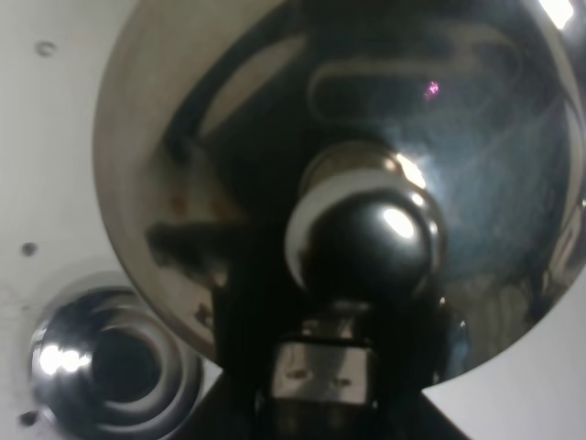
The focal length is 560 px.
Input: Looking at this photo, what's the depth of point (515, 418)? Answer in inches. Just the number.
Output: 12.5
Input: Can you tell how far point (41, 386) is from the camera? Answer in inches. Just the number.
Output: 12.2
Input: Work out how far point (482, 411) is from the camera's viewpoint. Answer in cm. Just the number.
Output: 31.8
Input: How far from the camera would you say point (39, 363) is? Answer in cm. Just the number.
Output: 30.9
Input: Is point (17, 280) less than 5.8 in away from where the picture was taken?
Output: no
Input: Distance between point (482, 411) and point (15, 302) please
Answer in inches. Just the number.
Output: 10.5
